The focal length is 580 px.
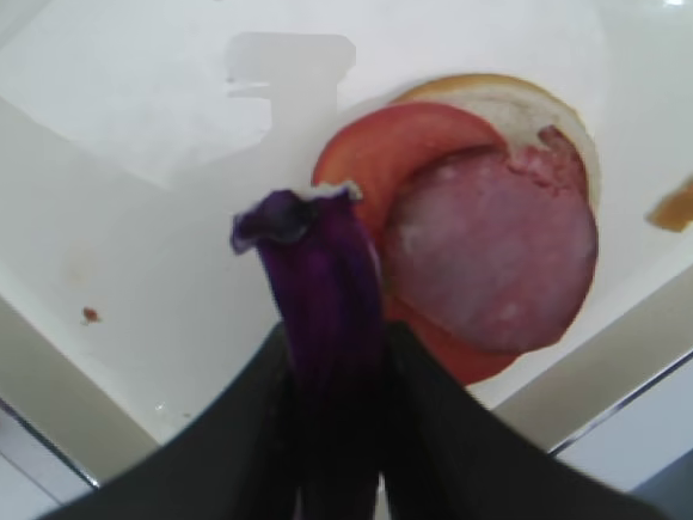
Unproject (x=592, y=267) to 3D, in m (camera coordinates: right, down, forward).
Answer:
(0.070, 0.002, 0.170)

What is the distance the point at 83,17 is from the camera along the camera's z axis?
170mm

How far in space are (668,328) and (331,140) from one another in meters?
0.136

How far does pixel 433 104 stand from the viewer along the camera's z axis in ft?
0.540

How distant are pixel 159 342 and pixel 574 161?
0.147 m

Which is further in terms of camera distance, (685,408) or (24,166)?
(685,408)

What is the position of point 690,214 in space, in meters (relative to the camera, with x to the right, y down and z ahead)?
(0.118, -0.016, 0.203)

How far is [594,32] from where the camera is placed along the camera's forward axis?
0.599ft

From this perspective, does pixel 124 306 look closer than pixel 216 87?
No

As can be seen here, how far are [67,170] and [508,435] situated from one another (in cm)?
16.1

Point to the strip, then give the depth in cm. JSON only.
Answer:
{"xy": [327, 281], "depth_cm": 10.0}

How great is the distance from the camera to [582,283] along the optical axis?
171 millimetres

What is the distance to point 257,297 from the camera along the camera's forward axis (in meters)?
0.203

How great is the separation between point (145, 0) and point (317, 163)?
70mm

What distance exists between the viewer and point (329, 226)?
0.100m

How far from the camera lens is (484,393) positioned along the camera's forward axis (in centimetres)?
22.5

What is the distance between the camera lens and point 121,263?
196 mm

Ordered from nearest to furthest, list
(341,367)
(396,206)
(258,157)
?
(341,367) → (396,206) → (258,157)
